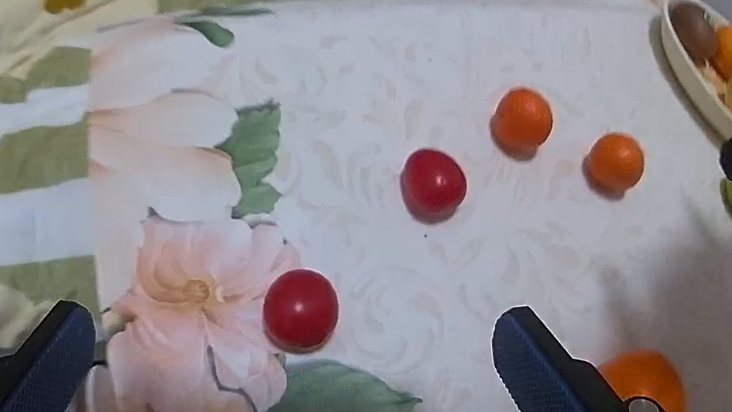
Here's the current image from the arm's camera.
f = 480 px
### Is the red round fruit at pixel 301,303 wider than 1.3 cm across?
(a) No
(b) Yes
(b)

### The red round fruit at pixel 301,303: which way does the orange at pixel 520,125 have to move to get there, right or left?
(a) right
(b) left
(b)

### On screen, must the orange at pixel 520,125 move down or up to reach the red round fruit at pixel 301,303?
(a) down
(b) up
(a)

